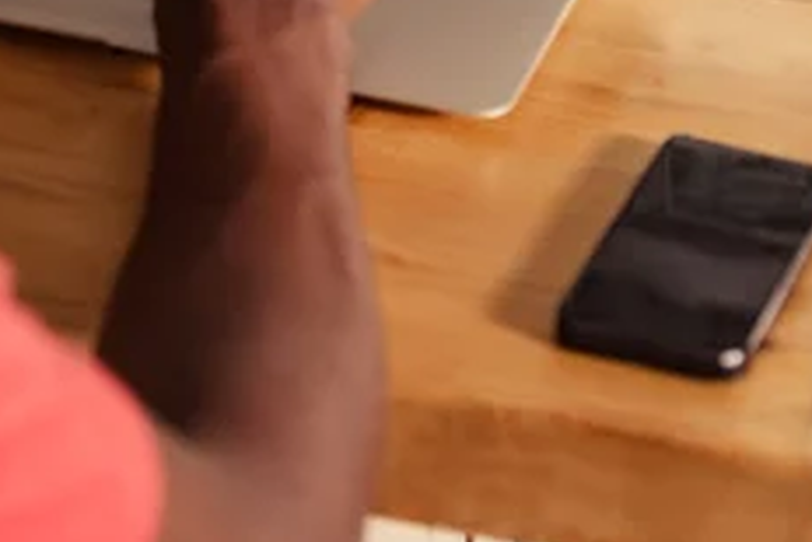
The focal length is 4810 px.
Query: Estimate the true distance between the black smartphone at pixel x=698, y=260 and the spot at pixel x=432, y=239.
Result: 9 cm.
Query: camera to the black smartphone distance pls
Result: 156 cm.
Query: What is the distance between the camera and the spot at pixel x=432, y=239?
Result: 159 cm.
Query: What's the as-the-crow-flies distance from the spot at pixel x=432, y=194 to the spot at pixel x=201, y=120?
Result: 13 cm.
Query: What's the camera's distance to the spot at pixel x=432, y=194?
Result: 161 cm.
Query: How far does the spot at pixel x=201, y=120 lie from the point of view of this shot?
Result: 151 cm.
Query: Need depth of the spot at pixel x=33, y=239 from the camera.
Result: 159 cm.
